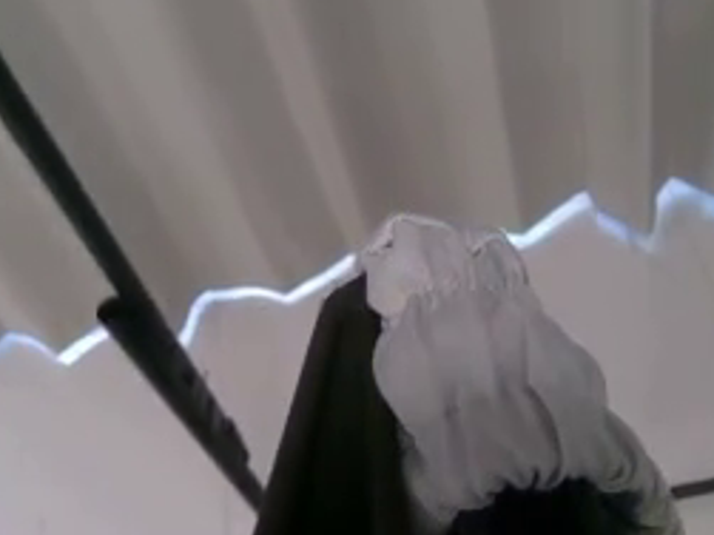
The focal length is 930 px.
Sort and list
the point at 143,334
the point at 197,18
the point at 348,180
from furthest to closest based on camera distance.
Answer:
the point at 348,180
the point at 197,18
the point at 143,334

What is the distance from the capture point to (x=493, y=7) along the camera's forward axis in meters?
1.22

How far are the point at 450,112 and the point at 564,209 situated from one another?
308mm

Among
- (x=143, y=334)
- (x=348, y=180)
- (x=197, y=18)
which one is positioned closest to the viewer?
(x=143, y=334)

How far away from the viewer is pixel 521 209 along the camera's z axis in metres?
1.51

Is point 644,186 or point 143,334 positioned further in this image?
point 644,186

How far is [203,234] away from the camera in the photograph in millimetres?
1507

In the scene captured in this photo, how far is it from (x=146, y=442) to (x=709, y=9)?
104.5 cm

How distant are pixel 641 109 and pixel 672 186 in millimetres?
234

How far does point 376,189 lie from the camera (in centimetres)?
142.2

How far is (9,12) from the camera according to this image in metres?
1.15

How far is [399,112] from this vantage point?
1354mm

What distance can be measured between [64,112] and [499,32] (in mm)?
598

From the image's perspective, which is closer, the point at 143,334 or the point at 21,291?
the point at 143,334

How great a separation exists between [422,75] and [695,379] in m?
0.59

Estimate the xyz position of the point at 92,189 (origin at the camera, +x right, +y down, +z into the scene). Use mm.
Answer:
(-390, -113, 1357)

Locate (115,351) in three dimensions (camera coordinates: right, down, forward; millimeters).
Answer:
(-424, 149, 1601)

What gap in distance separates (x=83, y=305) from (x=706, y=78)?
3.436 feet

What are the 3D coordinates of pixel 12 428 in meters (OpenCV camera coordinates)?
(-0.592, 0.278, 1.549)

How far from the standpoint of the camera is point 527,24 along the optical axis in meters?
1.25

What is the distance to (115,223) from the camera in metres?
1.42

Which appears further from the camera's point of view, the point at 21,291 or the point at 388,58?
the point at 21,291

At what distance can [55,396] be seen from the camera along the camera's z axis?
5.149ft
